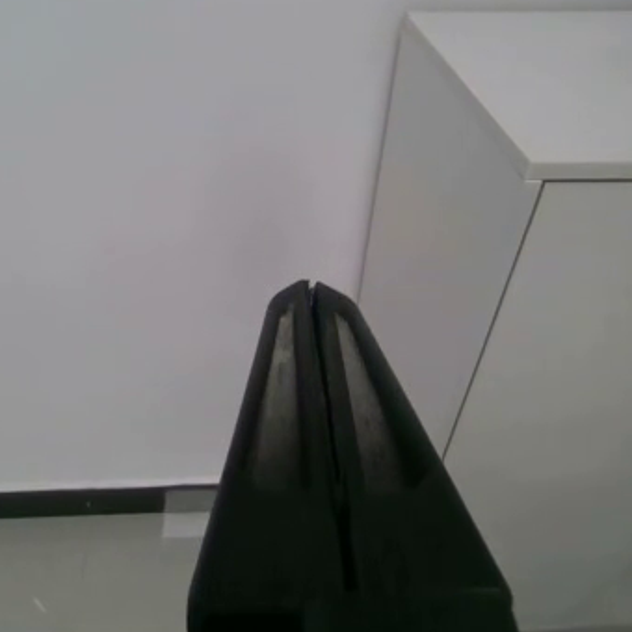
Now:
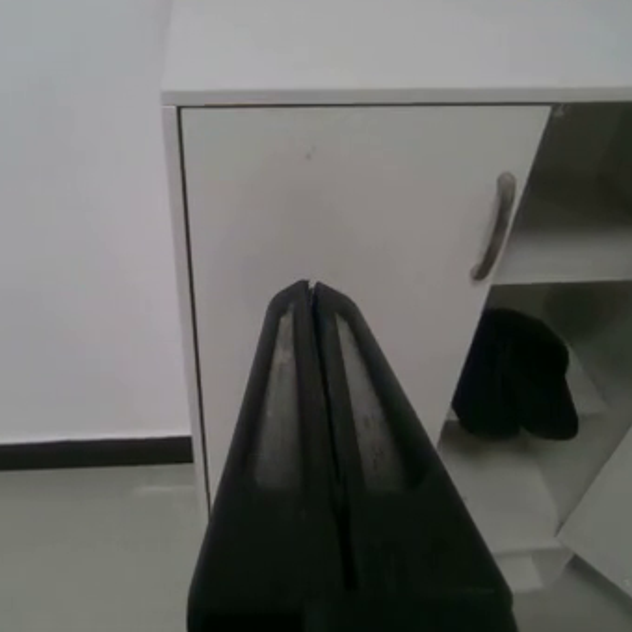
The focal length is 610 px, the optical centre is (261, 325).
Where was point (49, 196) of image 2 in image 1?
[212, 237]
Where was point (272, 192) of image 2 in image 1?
[611, 274]
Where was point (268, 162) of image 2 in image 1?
[622, 241]
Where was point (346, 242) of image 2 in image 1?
out of view
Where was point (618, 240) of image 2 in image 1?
out of view
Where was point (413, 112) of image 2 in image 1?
out of view
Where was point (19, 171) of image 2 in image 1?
[185, 212]
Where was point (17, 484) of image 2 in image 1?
[129, 529]
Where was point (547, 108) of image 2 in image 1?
out of view
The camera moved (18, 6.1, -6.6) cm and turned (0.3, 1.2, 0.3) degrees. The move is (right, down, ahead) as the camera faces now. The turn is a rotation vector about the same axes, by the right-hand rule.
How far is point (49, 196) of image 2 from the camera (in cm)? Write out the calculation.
Same point in image 1: (212, 237)
Lens distortion: small
Corrected for the turn = (212, 237) rotated by (-0.3, -1.2, -0.3) degrees = (199, 240)
Parallax in x = 199 − 49 = 150 px
Pixels from centre = 199 − 261 = -62 px
Depth = (focal length × move right − pixels from centre × move ahead) ÷ parallax = (610 × 18 − (-62) × (-6.6)) ÷ 150 = (10980 − 409.2) ÷ 150 = 10570.8 ÷ 150 = 70.5 cm
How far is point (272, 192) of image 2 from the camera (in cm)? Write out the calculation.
Same point in image 1: (611, 274)
Lens distortion: small
Corrected for the turn = (611, 274) rotated by (-0.3, -1.2, -0.3) degrees = (594, 276)
Parallax in x = 594 − 272 = 322 px
Pixels from centre = 594 − 261 = 333 px
Depth = (focal length × move right − pixels from centre × move ahead) ÷ parallax = (610 × 18 − 333 × (-6.6)) ÷ 322 = (10980 − (-2197.8)) ÷ 322 = 13177.8 ÷ 322 = 40.9 cm
